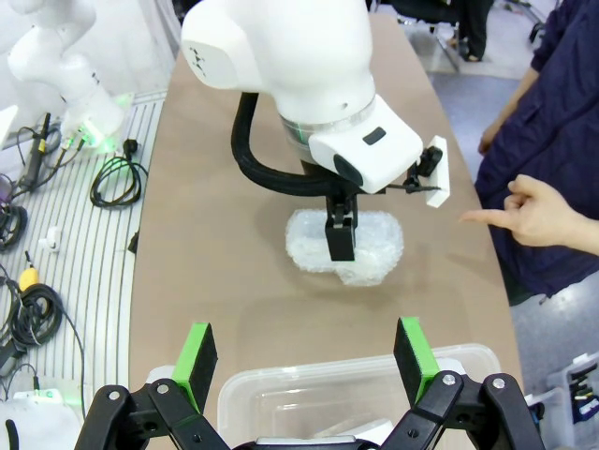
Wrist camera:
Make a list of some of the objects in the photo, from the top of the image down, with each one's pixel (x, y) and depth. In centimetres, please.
coiled black cable: [133, 193]; 74.7 cm
coiled black cable: [13, 219]; 72.6 cm
coiled black cable: [33, 321]; 58.6 cm
clear plastic container: [307, 401]; 42.8 cm

